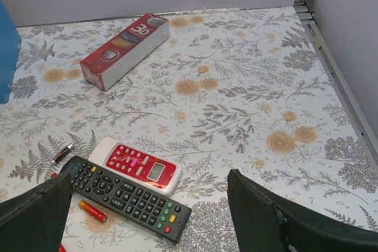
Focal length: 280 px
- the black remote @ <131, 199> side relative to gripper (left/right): Left
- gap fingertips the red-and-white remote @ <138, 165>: 24.9 cm
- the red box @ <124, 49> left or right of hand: Left
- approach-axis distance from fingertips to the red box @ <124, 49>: 38.3 cm
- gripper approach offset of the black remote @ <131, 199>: 9.7 cm
